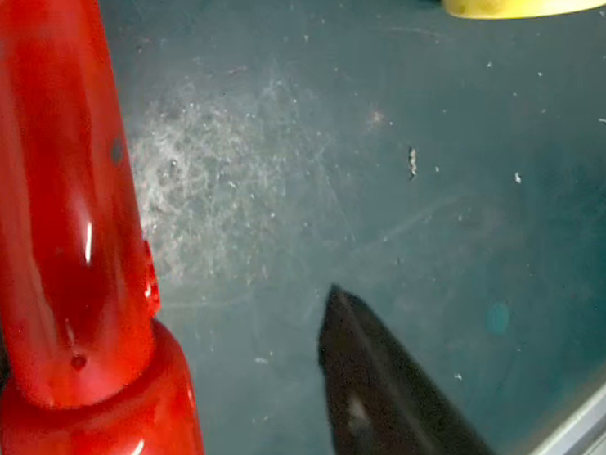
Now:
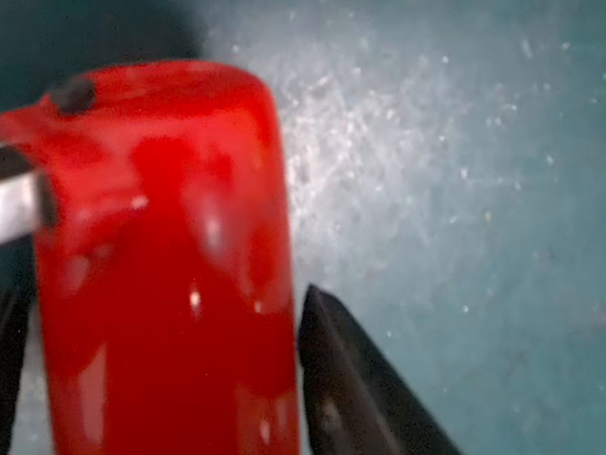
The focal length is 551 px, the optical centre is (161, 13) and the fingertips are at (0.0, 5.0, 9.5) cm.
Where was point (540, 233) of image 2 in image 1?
[337, 54]
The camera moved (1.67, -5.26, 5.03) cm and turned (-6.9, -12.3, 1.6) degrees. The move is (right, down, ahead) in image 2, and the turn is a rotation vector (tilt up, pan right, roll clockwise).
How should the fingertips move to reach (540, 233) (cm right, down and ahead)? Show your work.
Match in image 1: (337, 54)
Lens distortion: small
Without the rotation = (337, 54) rotated by (6.9, 12.3, -1.6) degrees = (479, -19)
Disparity in y = -19 - 233 = -252 px
Pixels from centre = -19 - 13 = -32 px
Depth = (focal length * move down - pixels from centre * move ahead) / disparity = (551 * (-5.26) - (-32) * 5.03) / (-252) = (-2898.26 - (-160.96)) / (-252) = -2737.3 / (-252) = 10.9 cm
Right of the camera ~ 7.5 cm
Down from the camera ~ 4.1 cm
From the fingertips = (right, down, depth) - fingertips = (7.5, 4.1, 10.9) - (0.0, 5.0, 9.5) = (7.5, -0.9, 1.4) cm
Would closing now pinch that exact spot? no
